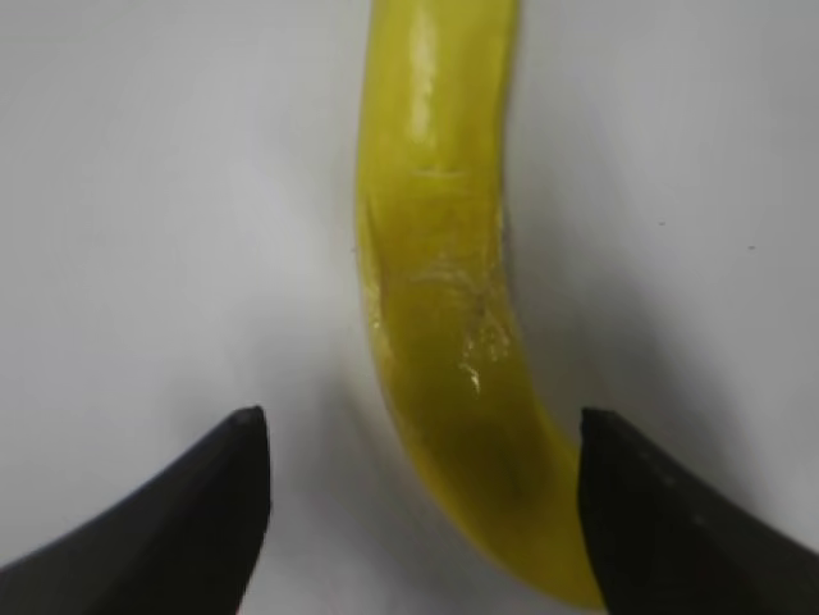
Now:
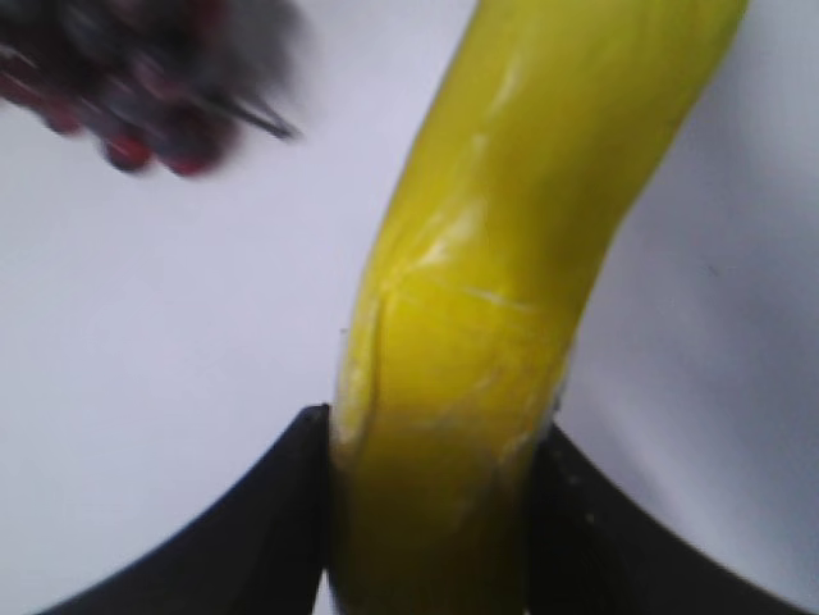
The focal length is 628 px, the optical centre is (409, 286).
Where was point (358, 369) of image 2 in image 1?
moved
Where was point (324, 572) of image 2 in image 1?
on the gripper
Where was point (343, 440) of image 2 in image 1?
moved
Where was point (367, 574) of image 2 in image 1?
moved
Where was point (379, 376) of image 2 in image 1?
moved
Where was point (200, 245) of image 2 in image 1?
out of view
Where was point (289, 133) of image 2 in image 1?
out of view
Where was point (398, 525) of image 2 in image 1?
moved
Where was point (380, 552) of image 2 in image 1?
moved
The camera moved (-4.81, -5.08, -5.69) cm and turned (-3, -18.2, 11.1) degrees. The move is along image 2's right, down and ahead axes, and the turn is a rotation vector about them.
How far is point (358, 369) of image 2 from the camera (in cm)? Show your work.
Match in image 1: it moved, so can't triangulate
Depth by eye: about 8.7 cm
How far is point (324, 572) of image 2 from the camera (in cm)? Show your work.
Match in image 1: it moves with the camera, so can't triangulate
Depth by eye: about 10.7 cm
